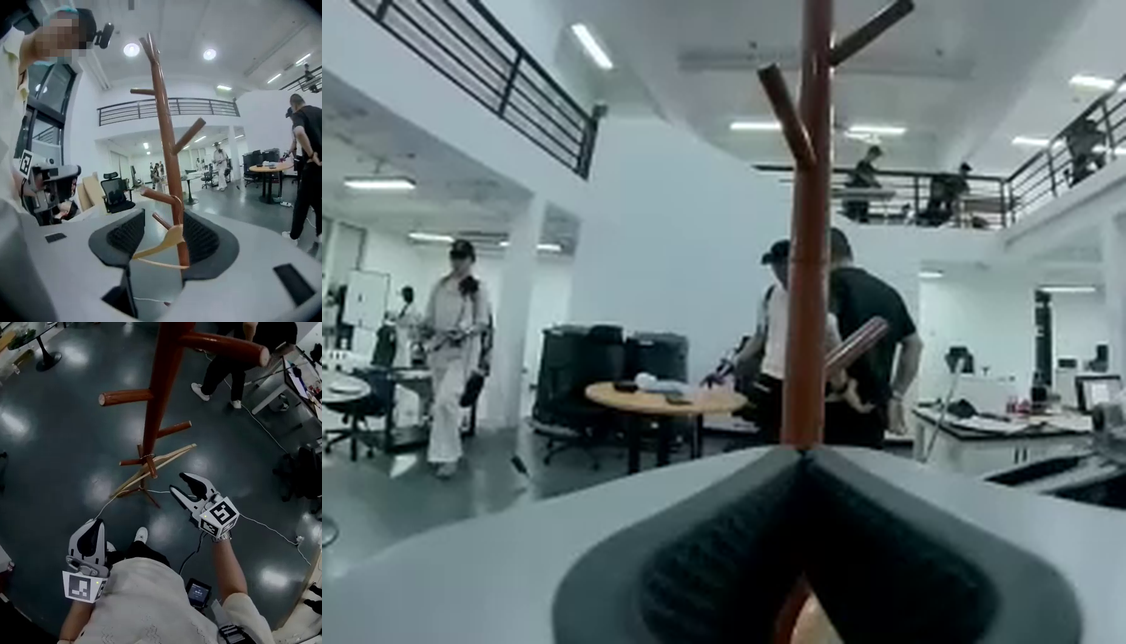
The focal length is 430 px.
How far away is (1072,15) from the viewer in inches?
151.78

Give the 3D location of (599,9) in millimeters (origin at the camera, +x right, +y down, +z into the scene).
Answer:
(-2014, -4452, 5287)

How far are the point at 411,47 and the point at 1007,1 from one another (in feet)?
22.92

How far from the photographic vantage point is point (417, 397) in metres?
3.60

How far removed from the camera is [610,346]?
425.0 cm

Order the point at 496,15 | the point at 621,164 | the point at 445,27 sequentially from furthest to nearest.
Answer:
the point at 621,164
the point at 496,15
the point at 445,27

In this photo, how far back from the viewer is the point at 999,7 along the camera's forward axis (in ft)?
13.92

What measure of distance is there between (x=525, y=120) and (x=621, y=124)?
4.216 ft

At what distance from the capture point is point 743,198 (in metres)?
4.84

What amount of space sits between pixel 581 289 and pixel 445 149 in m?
2.20

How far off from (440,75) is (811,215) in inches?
152.38

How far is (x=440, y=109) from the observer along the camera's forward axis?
2919 mm

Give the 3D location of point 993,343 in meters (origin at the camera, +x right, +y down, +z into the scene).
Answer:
(4.415, 0.496, 6.317)

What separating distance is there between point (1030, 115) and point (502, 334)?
9.11m

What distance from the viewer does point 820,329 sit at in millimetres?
327

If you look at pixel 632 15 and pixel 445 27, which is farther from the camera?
pixel 632 15

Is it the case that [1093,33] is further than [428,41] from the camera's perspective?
Yes

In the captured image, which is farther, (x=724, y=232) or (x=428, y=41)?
(x=724, y=232)

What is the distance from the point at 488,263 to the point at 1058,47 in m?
9.72

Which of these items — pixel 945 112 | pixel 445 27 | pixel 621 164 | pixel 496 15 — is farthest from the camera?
pixel 945 112

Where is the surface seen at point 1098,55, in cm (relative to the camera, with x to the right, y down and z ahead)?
(570.3, -391.0, 422.9)

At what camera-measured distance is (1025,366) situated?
620.1cm

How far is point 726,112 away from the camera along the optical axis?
8805 millimetres
